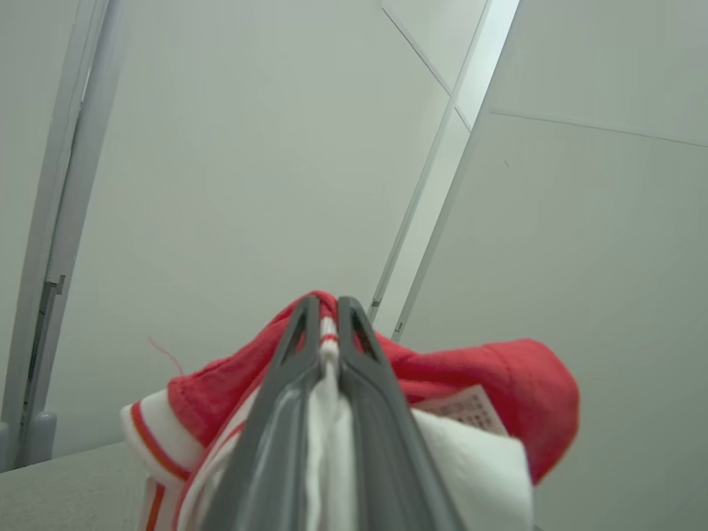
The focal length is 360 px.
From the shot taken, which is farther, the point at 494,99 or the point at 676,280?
the point at 494,99

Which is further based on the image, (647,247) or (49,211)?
(647,247)

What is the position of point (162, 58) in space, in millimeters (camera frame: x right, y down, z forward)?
(-307, -333, 566)

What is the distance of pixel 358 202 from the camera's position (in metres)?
1.086

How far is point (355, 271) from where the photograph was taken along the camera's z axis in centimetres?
118.9

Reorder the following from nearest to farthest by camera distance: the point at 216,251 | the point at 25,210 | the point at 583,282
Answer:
the point at 25,210 < the point at 216,251 < the point at 583,282

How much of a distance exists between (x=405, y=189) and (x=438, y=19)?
510 mm

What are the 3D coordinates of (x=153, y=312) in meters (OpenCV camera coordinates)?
(-0.396, 0.092, 0.685)

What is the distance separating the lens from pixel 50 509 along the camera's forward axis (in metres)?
0.320

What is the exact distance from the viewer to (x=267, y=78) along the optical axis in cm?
73.0

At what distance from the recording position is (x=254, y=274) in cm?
86.0

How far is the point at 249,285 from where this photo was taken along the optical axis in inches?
33.77

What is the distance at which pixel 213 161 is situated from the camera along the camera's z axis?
69.3cm

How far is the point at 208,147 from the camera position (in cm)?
67.5

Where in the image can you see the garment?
[496,369]

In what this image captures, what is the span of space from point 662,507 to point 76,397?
4.309ft

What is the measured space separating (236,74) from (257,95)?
5.9 cm

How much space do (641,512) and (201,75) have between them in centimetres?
136.0
